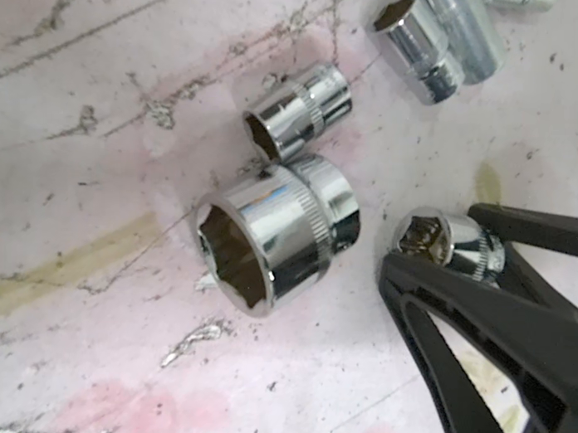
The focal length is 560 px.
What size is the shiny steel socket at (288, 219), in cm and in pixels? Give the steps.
Real span ≈ 4.1 cm
Opposite edges: (211, 273), (346, 181)
Apparent span = √((346 - 211)² + (273 - 181)²) = 163 px
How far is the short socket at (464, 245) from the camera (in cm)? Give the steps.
Real span ≈ 4.0 cm
Opposite edges: (399, 221), (505, 260)
Apparent span = √((505 - 399)² + (260 - 221)²) = 113 px
Depth = focal length · real span / apparent span = 560 · 4.0 / 113 = 19.8 cm
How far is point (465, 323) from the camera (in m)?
0.148
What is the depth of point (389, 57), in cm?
16.4
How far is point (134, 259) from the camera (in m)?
0.143
